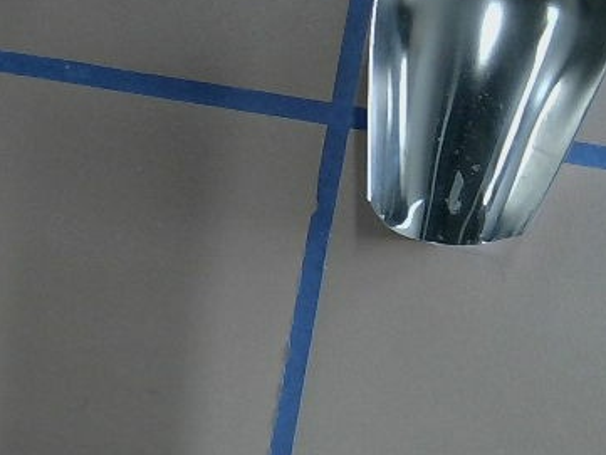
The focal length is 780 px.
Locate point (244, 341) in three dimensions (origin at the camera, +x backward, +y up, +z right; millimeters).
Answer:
(-352, -52, -27)

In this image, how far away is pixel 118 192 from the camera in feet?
1.147

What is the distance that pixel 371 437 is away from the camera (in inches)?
13.94

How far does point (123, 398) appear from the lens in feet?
1.151

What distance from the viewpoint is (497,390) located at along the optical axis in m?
0.355

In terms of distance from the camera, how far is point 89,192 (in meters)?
0.349

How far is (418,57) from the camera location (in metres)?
0.321

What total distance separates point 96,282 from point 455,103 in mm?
176

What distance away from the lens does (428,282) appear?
35.4 centimetres

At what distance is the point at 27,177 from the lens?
0.348m

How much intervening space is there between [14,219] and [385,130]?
17.2 cm

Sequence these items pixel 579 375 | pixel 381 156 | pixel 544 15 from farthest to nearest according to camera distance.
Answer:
pixel 579 375 > pixel 381 156 > pixel 544 15

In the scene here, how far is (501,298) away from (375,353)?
0.061m

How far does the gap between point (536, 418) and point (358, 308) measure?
0.307 ft

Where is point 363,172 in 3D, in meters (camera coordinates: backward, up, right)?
(-0.353, 0.025, 0.027)

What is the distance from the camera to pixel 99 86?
349mm

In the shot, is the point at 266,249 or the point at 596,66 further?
the point at 266,249

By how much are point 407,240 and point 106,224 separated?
0.448 feet

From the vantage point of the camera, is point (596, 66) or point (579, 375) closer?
point (596, 66)

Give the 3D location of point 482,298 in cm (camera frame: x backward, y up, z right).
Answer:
(-35.5, -3.2, 8.0)

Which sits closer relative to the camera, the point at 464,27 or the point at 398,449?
the point at 464,27

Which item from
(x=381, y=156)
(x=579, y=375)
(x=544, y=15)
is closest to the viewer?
(x=544, y=15)

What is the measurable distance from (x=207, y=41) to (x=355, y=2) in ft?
0.224
